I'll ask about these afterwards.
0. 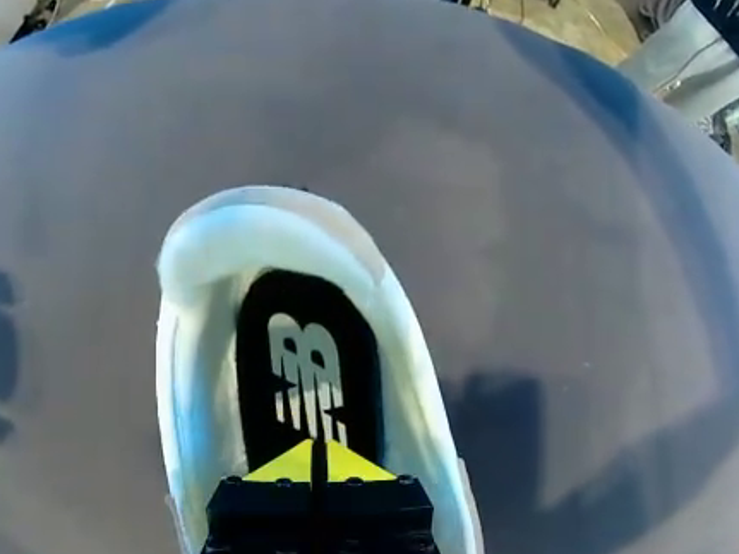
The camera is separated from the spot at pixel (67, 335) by 16.2 centimeters.
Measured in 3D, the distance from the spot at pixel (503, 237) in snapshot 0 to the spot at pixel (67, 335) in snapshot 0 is 27.1 centimeters.
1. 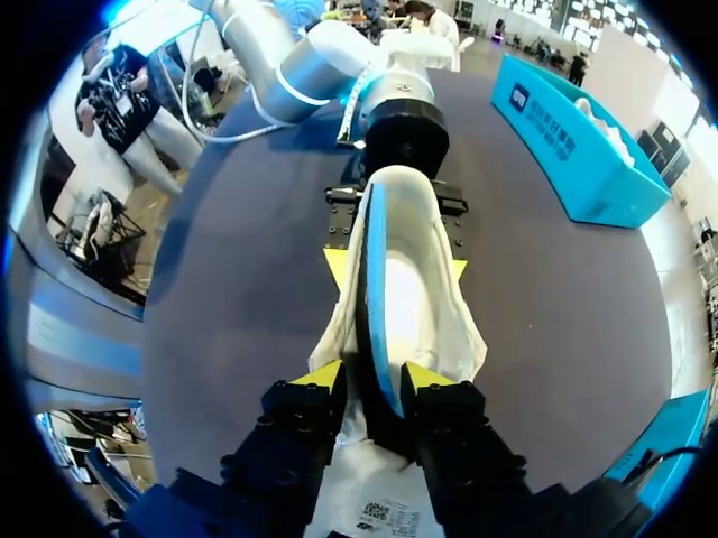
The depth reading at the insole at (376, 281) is 11.2 centimeters.
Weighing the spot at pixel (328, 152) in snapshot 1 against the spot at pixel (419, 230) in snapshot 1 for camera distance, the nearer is the spot at pixel (419, 230) in snapshot 1.
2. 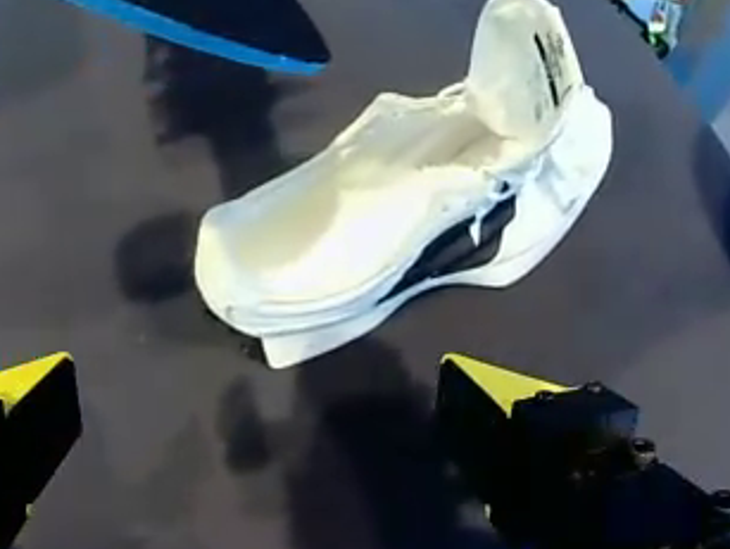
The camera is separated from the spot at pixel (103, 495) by 28.1 centimeters.
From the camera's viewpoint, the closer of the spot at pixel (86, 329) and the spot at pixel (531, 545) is the spot at pixel (531, 545).
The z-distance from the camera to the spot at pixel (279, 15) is 14.1 centimeters.
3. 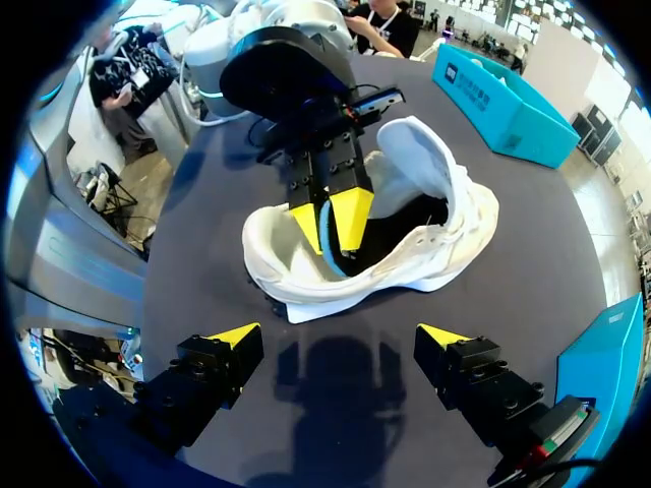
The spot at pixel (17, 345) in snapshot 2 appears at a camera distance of 30.9 centimeters.
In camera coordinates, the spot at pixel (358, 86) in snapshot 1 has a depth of 21.2 centimeters.
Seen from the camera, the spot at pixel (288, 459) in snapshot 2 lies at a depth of 29.5 centimeters.
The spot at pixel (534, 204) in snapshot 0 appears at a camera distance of 21.2 centimeters.
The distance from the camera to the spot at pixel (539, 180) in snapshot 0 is 21.6 centimeters.
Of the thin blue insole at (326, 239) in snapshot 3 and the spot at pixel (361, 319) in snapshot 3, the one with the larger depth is the spot at pixel (361, 319) in snapshot 3.
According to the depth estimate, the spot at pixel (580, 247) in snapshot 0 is 21.3 centimeters from the camera.
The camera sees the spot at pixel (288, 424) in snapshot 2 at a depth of 30.2 centimeters.
